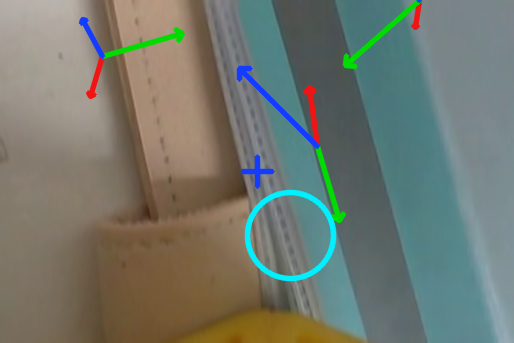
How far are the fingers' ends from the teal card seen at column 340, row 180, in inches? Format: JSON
{"value_in": 1.1}
